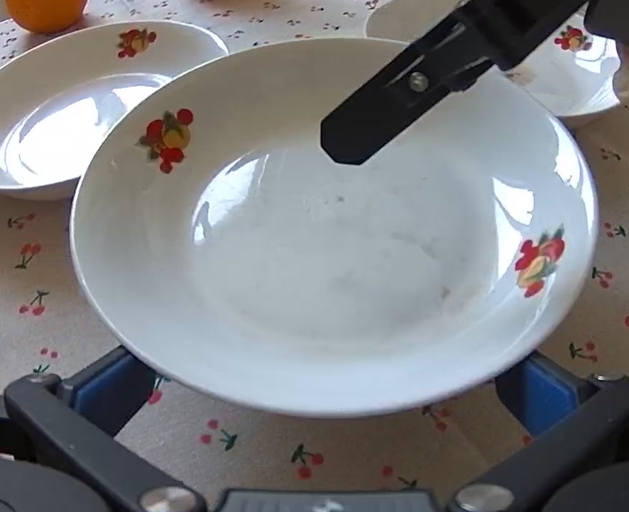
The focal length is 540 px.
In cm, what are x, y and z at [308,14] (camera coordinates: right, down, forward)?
(-0.6, -20.0, 41.9)

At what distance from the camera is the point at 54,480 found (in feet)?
0.203

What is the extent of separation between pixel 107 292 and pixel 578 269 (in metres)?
0.129

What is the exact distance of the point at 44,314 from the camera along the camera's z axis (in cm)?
22.2

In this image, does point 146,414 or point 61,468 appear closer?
point 61,468

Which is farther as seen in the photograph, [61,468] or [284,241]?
[284,241]

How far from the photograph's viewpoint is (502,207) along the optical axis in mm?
186

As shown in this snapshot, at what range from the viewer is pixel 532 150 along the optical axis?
18.3 cm

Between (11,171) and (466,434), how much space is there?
0.281m

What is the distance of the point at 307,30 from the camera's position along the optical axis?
0.397m

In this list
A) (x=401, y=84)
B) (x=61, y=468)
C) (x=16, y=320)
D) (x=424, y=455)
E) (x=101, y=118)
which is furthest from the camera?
(x=101, y=118)

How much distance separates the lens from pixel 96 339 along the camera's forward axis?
213 mm

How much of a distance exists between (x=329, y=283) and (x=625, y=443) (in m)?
0.112

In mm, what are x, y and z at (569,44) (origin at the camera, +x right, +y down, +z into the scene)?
(188, -153, 343)

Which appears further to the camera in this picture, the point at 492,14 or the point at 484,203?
the point at 484,203

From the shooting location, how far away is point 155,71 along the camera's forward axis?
345 millimetres

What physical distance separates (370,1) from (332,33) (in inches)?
2.95

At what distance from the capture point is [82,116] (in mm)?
325

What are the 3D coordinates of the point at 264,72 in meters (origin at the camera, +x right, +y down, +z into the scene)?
(-0.021, -0.077, 0.217)

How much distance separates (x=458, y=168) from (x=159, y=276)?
0.119 meters

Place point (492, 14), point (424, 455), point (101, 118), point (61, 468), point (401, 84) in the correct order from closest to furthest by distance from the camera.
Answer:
point (61, 468) < point (492, 14) < point (401, 84) < point (424, 455) < point (101, 118)

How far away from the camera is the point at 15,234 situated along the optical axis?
25.7 centimetres
